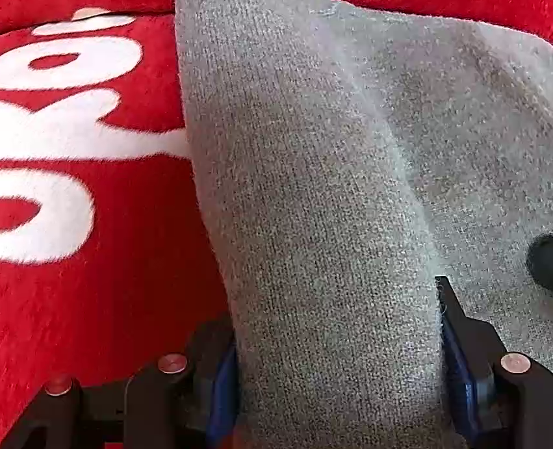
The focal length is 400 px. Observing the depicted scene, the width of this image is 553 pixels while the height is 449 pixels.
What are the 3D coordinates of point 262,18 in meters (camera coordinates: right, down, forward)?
(-0.007, -0.074, 0.132)

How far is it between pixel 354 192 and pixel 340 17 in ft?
0.35

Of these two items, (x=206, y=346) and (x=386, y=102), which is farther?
(x=386, y=102)

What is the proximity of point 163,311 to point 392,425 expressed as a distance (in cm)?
13.1

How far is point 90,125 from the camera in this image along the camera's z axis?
23.6 cm

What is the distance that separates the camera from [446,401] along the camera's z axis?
0.277 ft

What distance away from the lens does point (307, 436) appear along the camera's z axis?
81 millimetres

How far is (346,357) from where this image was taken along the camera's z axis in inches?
3.41

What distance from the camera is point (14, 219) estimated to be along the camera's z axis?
0.20 meters

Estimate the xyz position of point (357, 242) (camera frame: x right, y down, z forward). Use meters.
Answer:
(0.021, 0.005, 0.101)

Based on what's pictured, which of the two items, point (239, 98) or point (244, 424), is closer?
point (244, 424)

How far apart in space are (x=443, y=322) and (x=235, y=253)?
2.19 inches

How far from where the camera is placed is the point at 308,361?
0.09m

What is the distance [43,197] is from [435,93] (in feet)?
0.71

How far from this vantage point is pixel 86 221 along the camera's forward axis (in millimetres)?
204

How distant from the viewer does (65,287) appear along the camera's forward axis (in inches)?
7.29

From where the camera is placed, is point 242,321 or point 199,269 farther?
point 199,269
